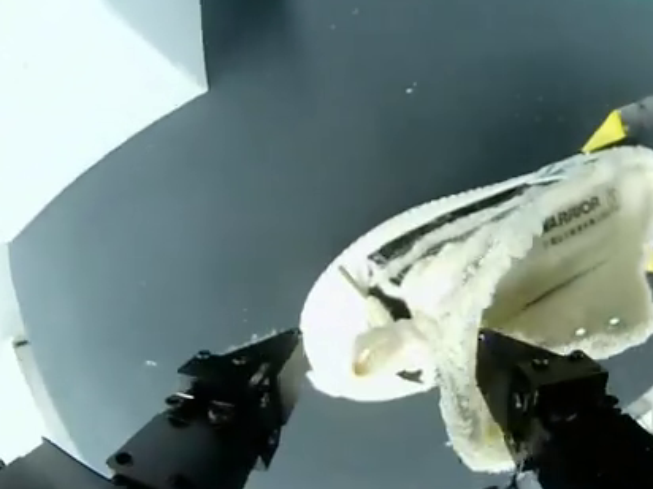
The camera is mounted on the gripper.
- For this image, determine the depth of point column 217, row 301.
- 8.9 inches.
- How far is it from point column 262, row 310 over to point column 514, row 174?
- 7.6 inches.
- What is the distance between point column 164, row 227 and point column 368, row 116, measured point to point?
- 6.6 inches.
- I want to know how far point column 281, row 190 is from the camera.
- 8.6 inches.
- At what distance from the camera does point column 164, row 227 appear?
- 9.1 inches.
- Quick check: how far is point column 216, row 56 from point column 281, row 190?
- 4.9 inches.
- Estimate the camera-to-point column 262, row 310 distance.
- 8.8 inches.
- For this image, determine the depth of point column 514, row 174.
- 7.7 inches.
